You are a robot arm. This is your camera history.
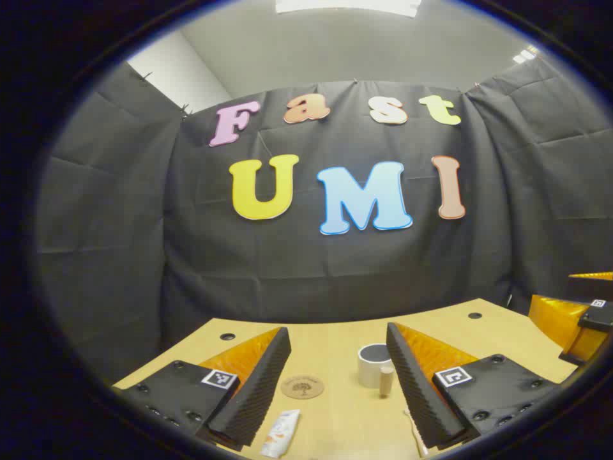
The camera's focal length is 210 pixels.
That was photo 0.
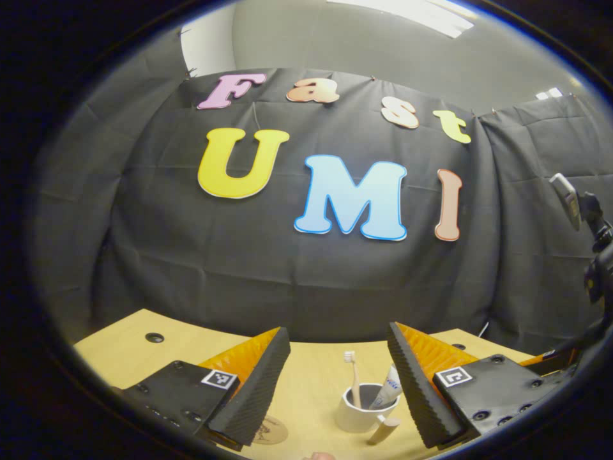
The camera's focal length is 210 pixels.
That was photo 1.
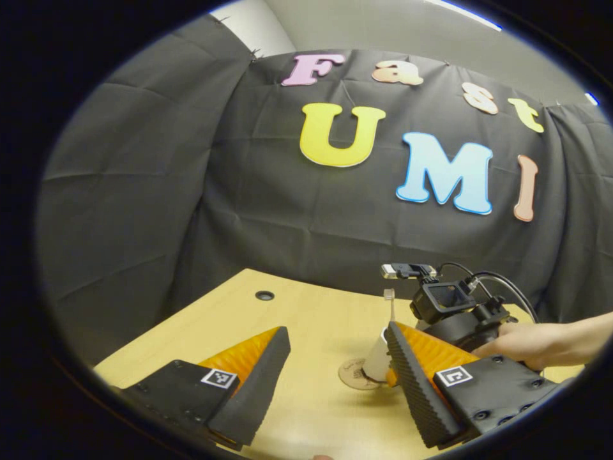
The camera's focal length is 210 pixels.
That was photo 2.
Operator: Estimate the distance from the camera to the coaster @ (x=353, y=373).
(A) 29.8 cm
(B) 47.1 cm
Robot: A
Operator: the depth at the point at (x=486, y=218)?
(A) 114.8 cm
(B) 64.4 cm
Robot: B
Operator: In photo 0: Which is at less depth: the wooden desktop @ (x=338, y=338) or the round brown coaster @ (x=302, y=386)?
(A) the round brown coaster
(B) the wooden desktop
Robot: A
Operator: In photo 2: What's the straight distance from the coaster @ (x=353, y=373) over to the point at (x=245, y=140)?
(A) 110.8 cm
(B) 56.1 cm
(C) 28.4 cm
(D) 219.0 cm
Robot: A
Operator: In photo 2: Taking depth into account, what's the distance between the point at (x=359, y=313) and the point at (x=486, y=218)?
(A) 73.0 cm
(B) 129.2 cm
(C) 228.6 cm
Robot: A
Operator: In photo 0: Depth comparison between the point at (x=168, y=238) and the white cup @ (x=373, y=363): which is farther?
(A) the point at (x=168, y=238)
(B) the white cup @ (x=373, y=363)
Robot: A
